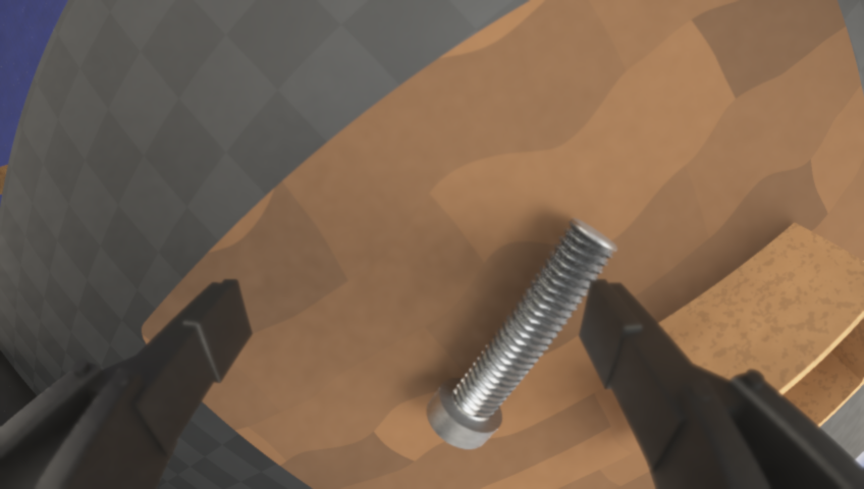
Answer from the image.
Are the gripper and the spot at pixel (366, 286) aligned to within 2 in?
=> yep
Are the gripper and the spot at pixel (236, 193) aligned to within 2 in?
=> nope
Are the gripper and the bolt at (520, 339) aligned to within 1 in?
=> nope
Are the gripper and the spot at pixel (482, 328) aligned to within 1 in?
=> nope
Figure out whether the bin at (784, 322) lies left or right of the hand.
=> right
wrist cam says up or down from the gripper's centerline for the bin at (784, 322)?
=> down
